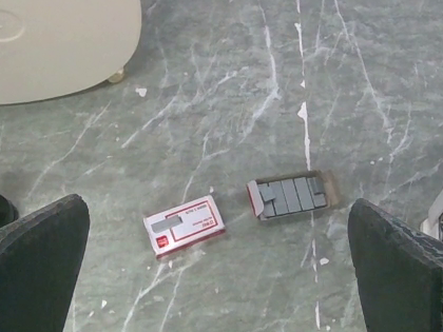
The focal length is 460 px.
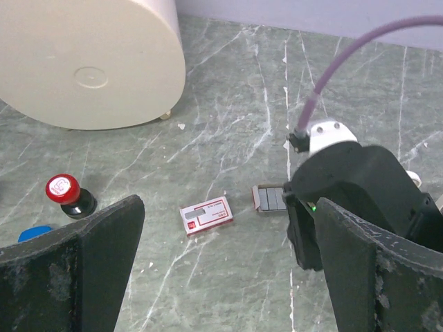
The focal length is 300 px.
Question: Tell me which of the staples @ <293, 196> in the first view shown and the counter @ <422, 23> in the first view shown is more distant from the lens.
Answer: The counter.

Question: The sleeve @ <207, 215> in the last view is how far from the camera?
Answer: Approx. 42.3 cm.

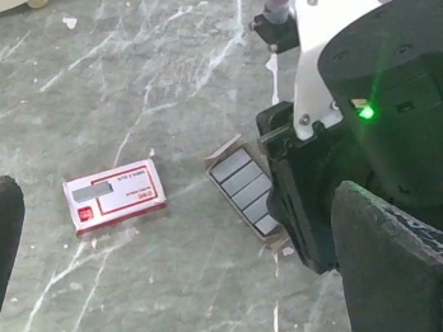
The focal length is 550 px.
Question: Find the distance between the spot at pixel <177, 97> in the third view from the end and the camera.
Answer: Approx. 49.8 cm.

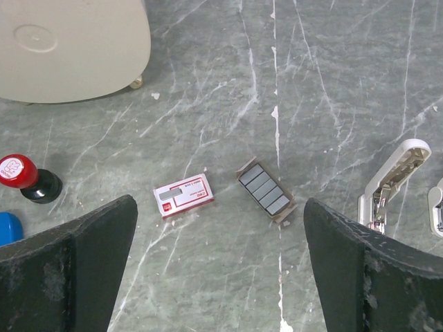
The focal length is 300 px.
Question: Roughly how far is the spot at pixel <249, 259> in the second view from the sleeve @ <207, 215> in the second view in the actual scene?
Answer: Approx. 8.6 cm.

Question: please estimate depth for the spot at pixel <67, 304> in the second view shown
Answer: Approx. 8.7 cm.

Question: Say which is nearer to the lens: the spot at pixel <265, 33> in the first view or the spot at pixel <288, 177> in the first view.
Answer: The spot at pixel <288, 177> in the first view.

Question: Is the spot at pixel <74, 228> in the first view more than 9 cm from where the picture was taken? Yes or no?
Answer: Yes.

